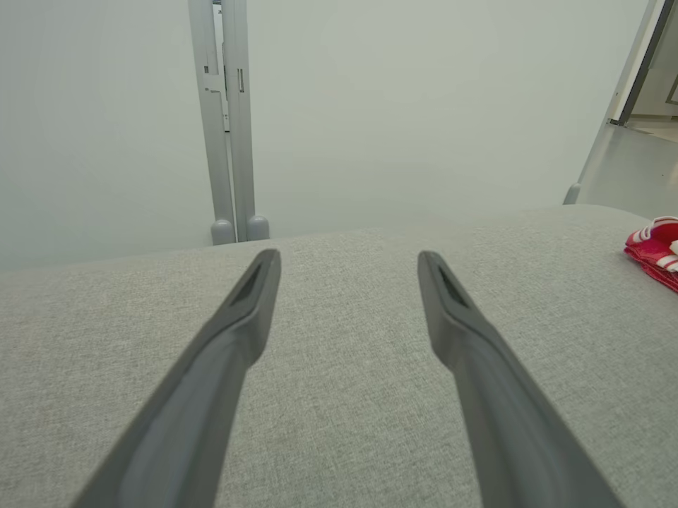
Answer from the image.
Find the depth of the spot at pixel (676, 201). Tell me briefly. Answer: The depth is 214.2 centimeters.
What's the distance to the spot at pixel (417, 312) from the camera position? Tell me briefly. Answer: Around 26.7 centimeters.
What's the depth of the spot at pixel (239, 355) in this frame? Tell me briefly. Answer: Estimated at 7.6 centimeters.
closer one? the spot at pixel (227, 396) / the spot at pixel (304, 216)
Tell me briefly. Answer: It looks like the spot at pixel (227, 396) is nearer.
closest to cam between the spot at pixel (361, 185) and the spot at pixel (397, 235)? Tell me briefly. Answer: The spot at pixel (397, 235) is closest.
